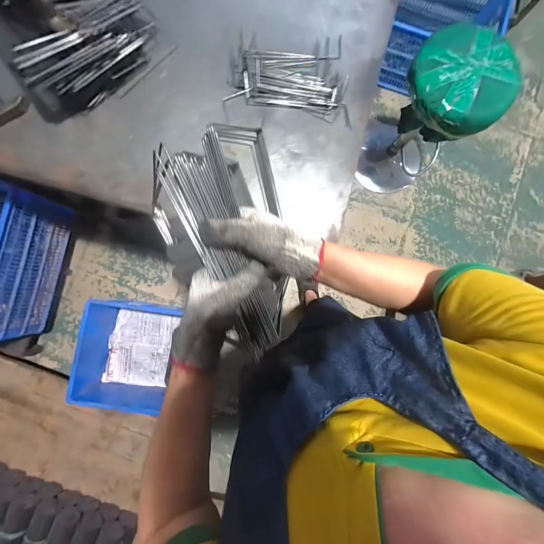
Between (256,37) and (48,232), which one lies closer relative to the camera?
(256,37)

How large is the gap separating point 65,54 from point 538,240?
1.989 metres

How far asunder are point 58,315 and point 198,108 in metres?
1.238

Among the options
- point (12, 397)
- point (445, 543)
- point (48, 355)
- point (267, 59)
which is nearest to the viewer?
point (445, 543)

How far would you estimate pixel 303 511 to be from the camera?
0.589 feet

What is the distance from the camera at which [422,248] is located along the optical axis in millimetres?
1301

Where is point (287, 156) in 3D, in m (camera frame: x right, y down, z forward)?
(0.035, -0.272, 0.602)

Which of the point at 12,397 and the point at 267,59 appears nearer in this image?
the point at 267,59

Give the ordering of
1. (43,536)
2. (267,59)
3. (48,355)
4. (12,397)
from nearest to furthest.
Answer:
(267,59) < (43,536) < (12,397) < (48,355)

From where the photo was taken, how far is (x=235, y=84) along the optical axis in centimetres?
59.4

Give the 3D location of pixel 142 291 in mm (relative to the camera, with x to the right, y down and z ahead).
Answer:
(-650, 100, 1285)

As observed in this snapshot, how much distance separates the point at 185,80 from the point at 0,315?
41.71 inches

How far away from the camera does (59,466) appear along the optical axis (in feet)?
3.662

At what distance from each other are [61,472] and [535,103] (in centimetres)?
288.3

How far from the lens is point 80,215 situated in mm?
1288

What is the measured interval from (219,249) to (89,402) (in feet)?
3.919

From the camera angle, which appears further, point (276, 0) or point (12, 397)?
point (12, 397)

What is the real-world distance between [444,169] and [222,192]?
145.0 centimetres

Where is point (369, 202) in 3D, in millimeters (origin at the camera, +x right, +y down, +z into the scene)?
(494, -353, 1304)

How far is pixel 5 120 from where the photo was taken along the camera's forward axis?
577 millimetres

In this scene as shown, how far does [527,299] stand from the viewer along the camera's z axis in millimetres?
208

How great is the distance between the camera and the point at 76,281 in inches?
50.03

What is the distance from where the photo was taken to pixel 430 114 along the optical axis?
2.648 feet
